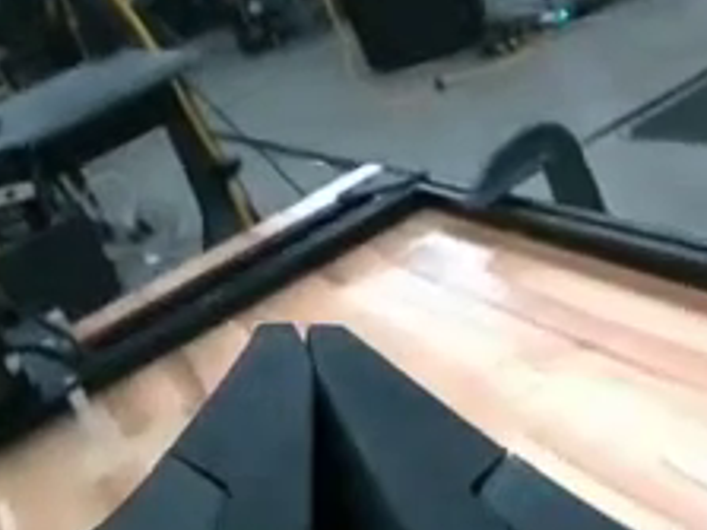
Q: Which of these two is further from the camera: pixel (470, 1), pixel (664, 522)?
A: pixel (470, 1)
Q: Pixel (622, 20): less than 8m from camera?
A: yes
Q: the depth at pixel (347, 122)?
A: about 4.63m
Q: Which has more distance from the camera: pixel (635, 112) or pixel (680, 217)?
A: pixel (635, 112)
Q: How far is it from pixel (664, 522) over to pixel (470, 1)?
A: about 4.79m
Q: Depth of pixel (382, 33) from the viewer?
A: about 5.06m
